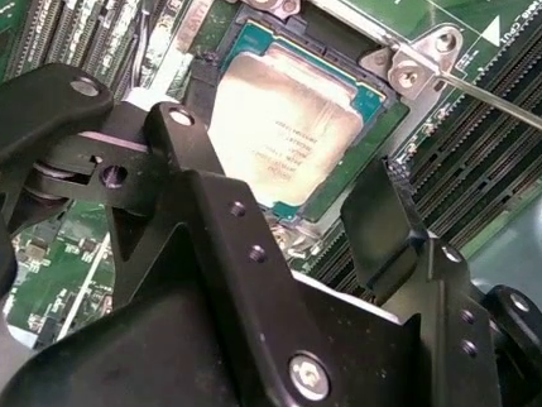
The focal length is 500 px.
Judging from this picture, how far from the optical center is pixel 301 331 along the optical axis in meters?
0.07

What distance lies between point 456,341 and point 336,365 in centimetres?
2.9

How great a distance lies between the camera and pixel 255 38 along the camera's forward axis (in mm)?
132

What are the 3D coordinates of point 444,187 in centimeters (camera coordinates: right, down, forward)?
(5.6, -0.5, 16.5)

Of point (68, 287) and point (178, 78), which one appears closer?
point (178, 78)

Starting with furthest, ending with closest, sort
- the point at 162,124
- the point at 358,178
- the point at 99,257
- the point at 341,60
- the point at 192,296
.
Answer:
the point at 99,257
the point at 358,178
the point at 341,60
the point at 162,124
the point at 192,296

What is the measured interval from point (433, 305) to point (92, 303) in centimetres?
15.3

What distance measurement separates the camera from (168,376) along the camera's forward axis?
61mm

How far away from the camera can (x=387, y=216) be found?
13.3 centimetres

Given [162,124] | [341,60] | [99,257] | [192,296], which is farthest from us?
[99,257]

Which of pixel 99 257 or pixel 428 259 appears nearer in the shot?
pixel 428 259

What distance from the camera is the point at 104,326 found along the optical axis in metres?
0.06

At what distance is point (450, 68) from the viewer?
14.1 cm

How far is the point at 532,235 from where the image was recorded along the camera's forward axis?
0.554 ft

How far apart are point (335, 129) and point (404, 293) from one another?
0.06 m

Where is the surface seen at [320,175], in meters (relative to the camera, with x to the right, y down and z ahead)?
(0.015, -0.009, 0.156)

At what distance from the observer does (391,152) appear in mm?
158

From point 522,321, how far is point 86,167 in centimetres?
9.6

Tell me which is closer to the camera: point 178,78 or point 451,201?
point 178,78

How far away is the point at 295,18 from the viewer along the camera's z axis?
132 mm

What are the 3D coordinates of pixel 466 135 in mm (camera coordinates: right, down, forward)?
(61, -21, 156)

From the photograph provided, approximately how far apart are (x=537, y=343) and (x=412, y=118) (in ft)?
0.24

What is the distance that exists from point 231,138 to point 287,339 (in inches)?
3.55
